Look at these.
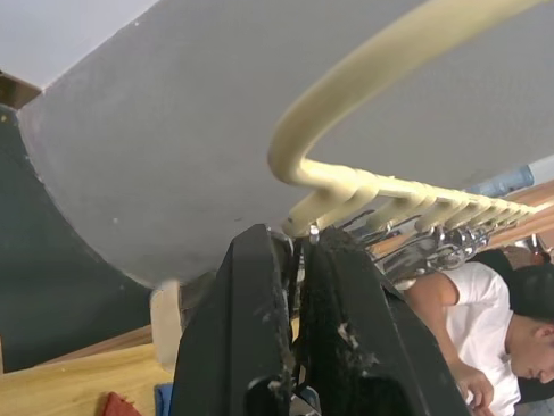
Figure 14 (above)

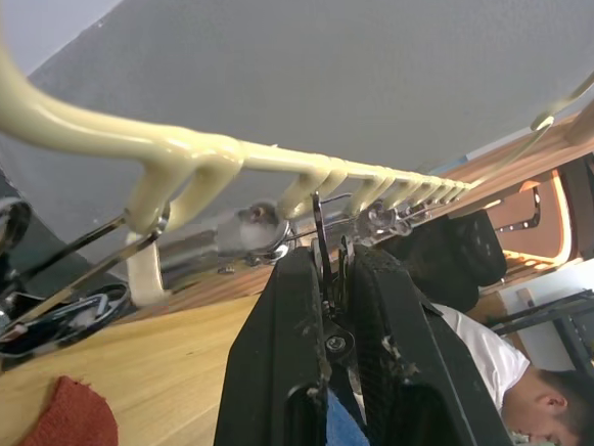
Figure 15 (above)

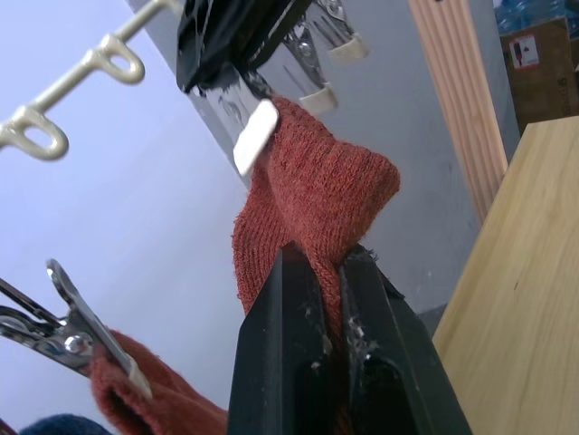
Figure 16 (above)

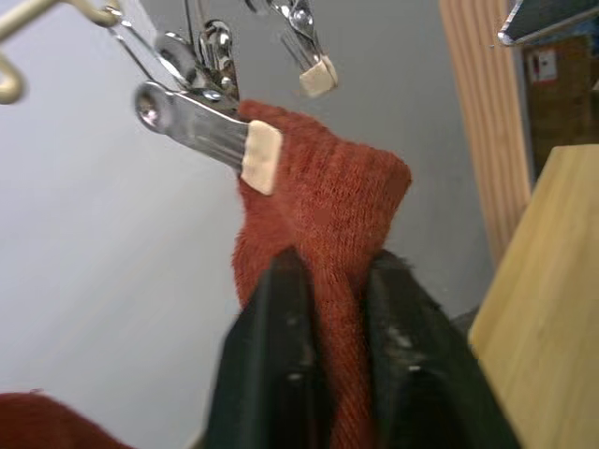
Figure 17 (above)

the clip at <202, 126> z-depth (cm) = 12
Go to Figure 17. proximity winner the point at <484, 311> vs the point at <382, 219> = point at <382, 219>
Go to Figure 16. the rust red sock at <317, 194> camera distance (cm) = 8
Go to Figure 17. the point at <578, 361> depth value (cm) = 21
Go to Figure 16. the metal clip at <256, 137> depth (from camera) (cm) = 10
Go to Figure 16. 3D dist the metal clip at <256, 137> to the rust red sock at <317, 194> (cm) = 3
